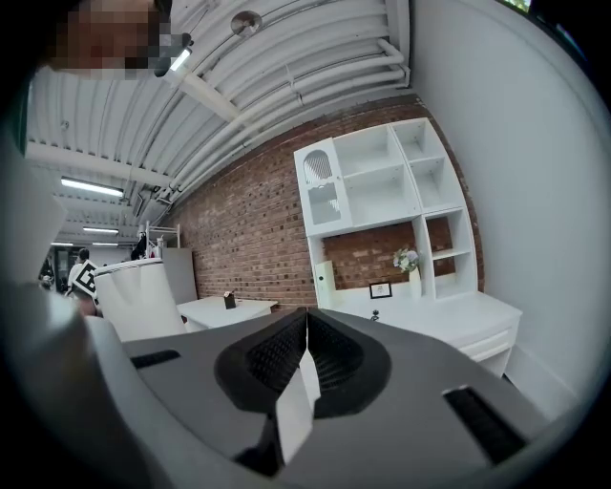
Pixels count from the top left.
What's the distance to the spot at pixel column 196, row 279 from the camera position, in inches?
81.6 inches.

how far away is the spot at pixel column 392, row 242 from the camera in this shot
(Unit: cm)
103.4 centimeters.

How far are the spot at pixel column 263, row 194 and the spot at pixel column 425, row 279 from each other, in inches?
65.8 inches.

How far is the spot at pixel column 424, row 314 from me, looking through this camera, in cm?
57.7 centimeters.

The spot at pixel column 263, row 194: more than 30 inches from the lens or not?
Yes.

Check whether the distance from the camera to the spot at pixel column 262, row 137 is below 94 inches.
Yes.

